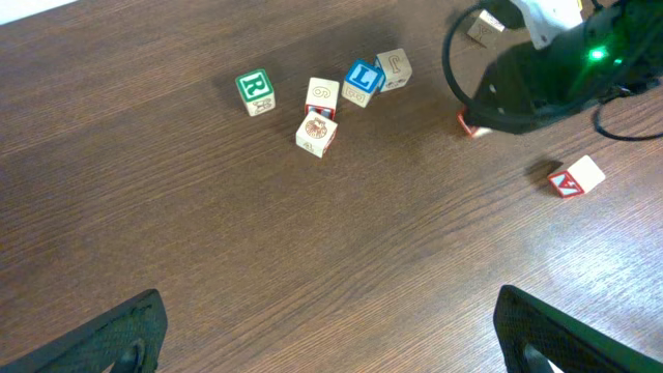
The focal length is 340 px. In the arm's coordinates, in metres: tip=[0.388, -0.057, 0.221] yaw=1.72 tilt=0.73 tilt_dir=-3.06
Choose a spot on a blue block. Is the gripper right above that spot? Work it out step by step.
Blue block: at (365, 76)
Spot straight below the gripper: (315, 287)
Error right in the image ~ 0.044 m
Error up in the image ~ 0.207 m
Image right, in the arm's axes = (cos(yaw), sin(yaw)) = (cos(1.72), sin(1.72)) = (-0.149, 0.989)
Image up, in the arm's axes = (-sin(yaw), cos(yaw)) = (-0.989, -0.149)
Move = error right * image right + error up * image up = 0.044 * (-0.149, 0.989) + 0.207 * (-0.989, -0.149) = (-0.211, 0.013) m
New position = tip + move = (0.388, -0.057) + (-0.211, 0.013) = (0.177, -0.044) m
Length of the move = sqrt((-0.211)**2 + 0.013**2) = 0.211 m
Lined up (within 0.02 m)? 0.211 >= 0.02, so no
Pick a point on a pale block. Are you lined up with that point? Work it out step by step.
Pale block: at (316, 133)
Spot straight below the gripper: (315, 287)
Error right in the image ~ -0.004 m
Error up in the image ~ 0.142 m
Image right, in the arm's axes = (cos(yaw), sin(yaw)) = (cos(1.72), sin(1.72)) = (-0.149, 0.989)
Image up, in the arm's axes = (-sin(yaw), cos(yaw)) = (-0.989, -0.149)
Move = error right * image right + error up * image up = -0.004 * (-0.149, 0.989) + 0.142 * (-0.989, -0.149) = (-0.140, -0.025) m
New position = tip + move = (0.388, -0.057) + (-0.140, -0.025) = (0.248, -0.082) m
Length of the move = sqrt((-0.140)**2 + (-0.025)**2) = 0.142 m
Lined up (within 0.02 m)? 0.142 >= 0.02, so no
